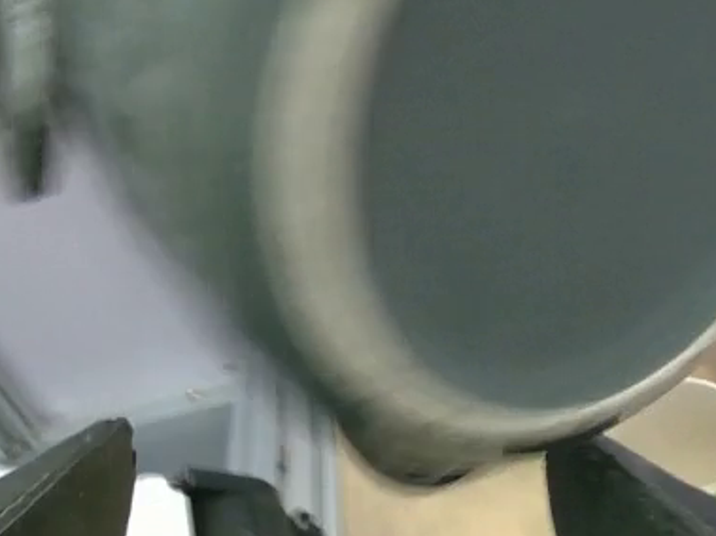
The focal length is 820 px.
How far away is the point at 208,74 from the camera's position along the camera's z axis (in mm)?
67

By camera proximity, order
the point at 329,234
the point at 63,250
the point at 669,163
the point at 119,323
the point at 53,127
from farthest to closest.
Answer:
the point at 119,323, the point at 63,250, the point at 53,127, the point at 669,163, the point at 329,234

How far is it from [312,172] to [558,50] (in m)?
0.027

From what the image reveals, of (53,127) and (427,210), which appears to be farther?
(53,127)

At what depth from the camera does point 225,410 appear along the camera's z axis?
0.699 m

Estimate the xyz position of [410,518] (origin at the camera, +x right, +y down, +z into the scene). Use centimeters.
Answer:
(3.6, 17.3, 55.5)

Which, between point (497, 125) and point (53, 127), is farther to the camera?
point (53, 127)

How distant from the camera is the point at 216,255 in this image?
71 millimetres

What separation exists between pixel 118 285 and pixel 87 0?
60.6 cm

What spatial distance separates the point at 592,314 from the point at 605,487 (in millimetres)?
38

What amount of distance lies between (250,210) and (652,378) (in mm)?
52

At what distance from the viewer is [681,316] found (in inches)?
3.64

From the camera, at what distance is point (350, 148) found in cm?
6.5

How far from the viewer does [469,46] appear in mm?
69

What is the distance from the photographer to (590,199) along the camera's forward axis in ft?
0.274

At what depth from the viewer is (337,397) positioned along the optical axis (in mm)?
75

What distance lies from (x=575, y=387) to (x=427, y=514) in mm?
490

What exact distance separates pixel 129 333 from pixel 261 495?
12.15 inches

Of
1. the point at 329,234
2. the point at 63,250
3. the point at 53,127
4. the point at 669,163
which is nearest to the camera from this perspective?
the point at 329,234

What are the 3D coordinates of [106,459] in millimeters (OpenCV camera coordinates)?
(-40, 30, 127)

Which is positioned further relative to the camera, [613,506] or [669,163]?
[613,506]

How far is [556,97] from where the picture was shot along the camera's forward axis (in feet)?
0.251

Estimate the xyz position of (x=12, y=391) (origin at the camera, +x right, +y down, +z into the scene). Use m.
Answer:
(-0.309, 0.111, 0.720)
